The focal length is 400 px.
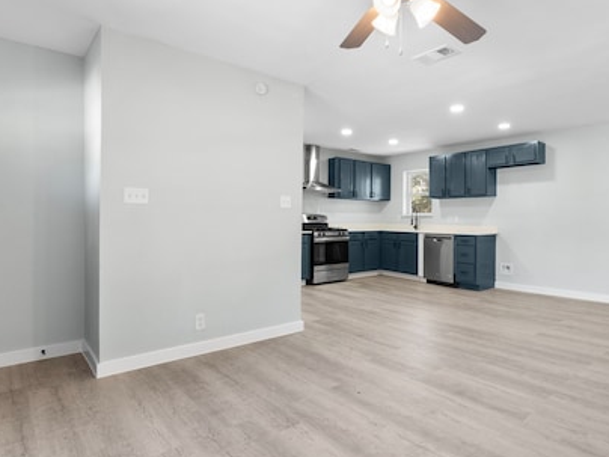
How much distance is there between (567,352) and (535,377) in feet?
2.42

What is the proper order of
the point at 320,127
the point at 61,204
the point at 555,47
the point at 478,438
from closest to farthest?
the point at 478,438 → the point at 555,47 → the point at 61,204 → the point at 320,127

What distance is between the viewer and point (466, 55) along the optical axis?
9.85ft

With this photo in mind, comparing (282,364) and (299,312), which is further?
(299,312)

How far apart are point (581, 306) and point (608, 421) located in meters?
3.19

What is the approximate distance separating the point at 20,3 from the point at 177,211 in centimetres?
158

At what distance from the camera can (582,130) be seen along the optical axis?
5.01 m

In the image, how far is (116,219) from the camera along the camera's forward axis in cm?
298

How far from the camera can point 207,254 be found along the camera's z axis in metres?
3.36

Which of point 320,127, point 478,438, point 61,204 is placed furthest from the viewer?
point 320,127

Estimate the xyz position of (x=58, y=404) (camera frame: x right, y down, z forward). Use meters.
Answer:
(-1.43, 1.04, 2.56)

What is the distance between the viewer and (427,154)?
736 cm

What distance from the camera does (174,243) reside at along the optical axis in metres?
3.21

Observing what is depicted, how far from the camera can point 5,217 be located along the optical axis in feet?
10.7

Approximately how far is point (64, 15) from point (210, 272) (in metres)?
2.01

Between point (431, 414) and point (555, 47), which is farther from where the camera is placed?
point (555, 47)

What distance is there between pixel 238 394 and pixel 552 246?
4.95m

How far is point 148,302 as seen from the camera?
10.2ft

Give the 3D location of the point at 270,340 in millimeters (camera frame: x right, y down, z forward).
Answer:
(-278, 1003, 3650)

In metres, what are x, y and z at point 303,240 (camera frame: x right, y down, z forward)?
(0.03, 0.20, 6.54)

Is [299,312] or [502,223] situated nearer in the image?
[299,312]

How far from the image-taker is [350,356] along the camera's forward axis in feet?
10.4

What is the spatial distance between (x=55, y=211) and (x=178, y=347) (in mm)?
1470
